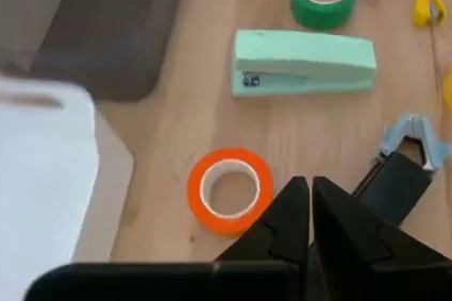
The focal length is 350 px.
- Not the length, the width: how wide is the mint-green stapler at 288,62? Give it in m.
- It's about 0.052m across.
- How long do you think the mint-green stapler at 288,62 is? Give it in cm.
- That's around 11.1cm.
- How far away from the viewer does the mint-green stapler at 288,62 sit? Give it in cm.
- It's 25.8cm away.
